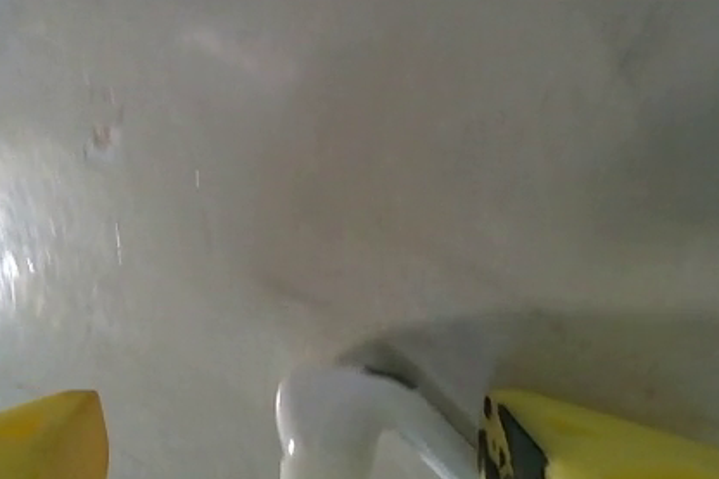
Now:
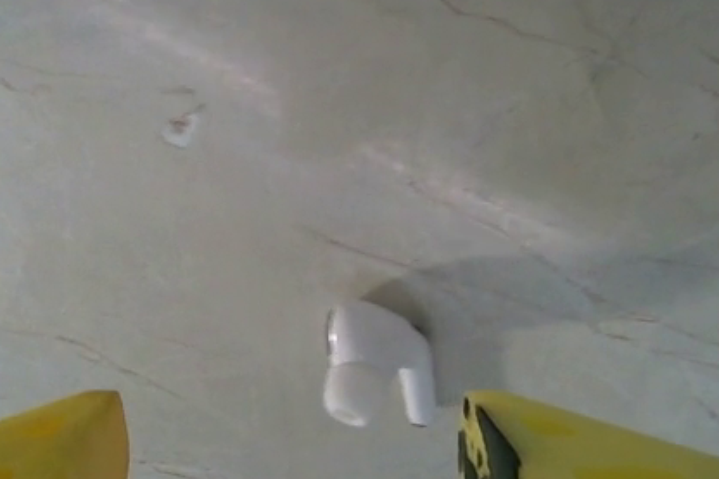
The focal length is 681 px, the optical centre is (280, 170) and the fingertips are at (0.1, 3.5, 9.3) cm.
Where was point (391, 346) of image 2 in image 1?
[370, 416]
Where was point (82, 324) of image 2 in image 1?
[37, 373]
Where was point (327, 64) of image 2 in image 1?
[258, 57]
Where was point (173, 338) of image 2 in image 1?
[128, 395]
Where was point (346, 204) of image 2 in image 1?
[300, 243]
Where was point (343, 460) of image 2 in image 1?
out of view
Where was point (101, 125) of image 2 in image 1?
[22, 137]
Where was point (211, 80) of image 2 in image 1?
[128, 81]
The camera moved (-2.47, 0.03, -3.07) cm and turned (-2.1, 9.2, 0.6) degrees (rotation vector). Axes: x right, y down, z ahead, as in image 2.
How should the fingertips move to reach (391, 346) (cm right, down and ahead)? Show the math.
Match in image 1: (370, 416)
Lens distortion: small
Without the rotation = (370, 416) rotated by (2.1, -9.2, -0.6) degrees = (262, 386)
Parallax in x = 262 - 391 = -129 px
Pixels from centre = 262 - 280 = -18 px
Depth = (focal length * move right - pixels from centre * move ahead) / parallax = (681 * (-2.47) - (-18) * (-3.07)) / (-129) = (-1682.07 - 55.26) / (-129) = -1737.33 / (-129) = 13.5 cm
Right of the camera = (x - centre x) * depth / focal length = (391 - 280) * 13.5 / 681 = 2.2 cm
Down from the camera = (y - centre y) * depth / focal length = (346 - 170) * 13.5 / 681 = 3.5 cm
Offset = (right, down, depth) - fingertips = (2.2, 3.5, 13.5) - (0.1, 3.5, 9.3) = (2.1, 0.0, 4.2) cm
Between the fingers? no
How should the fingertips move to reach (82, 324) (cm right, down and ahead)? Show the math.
Match in image 1: (37, 373)
Lens distortion: small
Without the rotation = (37, 373) rotated by (2.1, -9.2, -0.6) degrees = (-89, 363)
Parallax in x = -89 - 82 = -171 px
Pixels from centre = -89 - 280 = -369 px
Depth = (focal length * move right - pixels from centre * move ahead) / parallax = (681 * (-2.47) - (-369) * (-3.07)) / (-171) = (-1682.07 - 1132.83) / (-171) = -2814.9 / (-171) = 16.5 cm
Right of the camera = (x - centre x) * depth / focal length = (82 - 280) * 16.5 / 681 = -4.8 cm
Down from the camera = (y - centre y) * depth / focal length = (324 - 170) * 16.5 / 681 = 3.7 cm
Offset = (right, down, depth) - fingertips = (-4.8, 3.7, 16.5) - (0.1, 3.5, 9.3) = (-4.9, 0.2, 7.2) cm
Between the fingers? no
